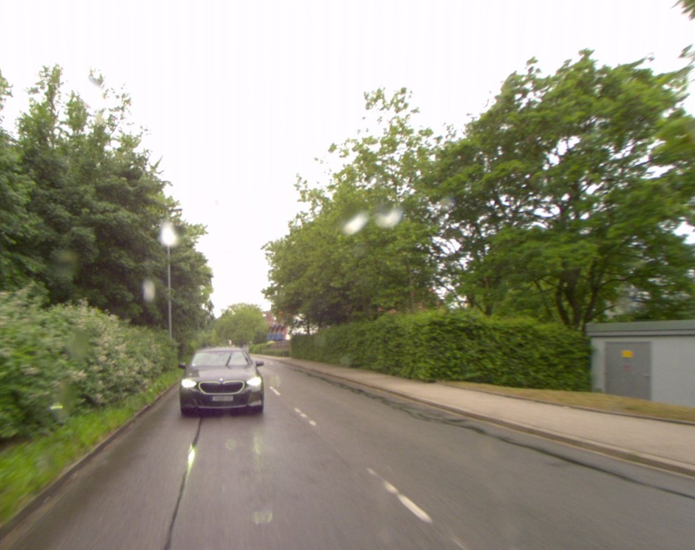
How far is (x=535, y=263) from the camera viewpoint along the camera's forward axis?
2084cm

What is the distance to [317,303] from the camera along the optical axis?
4007 centimetres

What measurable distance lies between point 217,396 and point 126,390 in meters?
3.15

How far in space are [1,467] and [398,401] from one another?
11444 millimetres

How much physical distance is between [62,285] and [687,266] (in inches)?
898

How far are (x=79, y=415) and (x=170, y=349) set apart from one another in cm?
1471

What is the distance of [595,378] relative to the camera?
67.9 feet

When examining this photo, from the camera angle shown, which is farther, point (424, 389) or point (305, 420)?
point (424, 389)

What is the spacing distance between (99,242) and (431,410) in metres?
13.8

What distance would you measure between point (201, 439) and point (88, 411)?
7.74 ft

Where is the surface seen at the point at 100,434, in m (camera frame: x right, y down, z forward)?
(-4.12, 2.61, 7.41)

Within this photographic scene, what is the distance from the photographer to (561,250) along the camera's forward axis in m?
21.2

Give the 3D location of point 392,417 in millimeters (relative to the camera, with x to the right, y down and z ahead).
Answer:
(896, 3238, 11626)

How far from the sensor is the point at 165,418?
10590mm

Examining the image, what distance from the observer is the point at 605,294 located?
97.1 feet

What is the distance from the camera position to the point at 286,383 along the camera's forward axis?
20.8 metres

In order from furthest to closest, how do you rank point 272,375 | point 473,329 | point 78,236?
point 272,375 > point 473,329 > point 78,236

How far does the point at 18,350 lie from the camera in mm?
5883

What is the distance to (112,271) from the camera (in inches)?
819

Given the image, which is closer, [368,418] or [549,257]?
[368,418]

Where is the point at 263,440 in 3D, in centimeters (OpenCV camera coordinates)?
(-148, 284, 832)

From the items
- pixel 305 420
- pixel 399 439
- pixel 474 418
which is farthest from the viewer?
pixel 474 418

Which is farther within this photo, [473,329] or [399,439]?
[473,329]
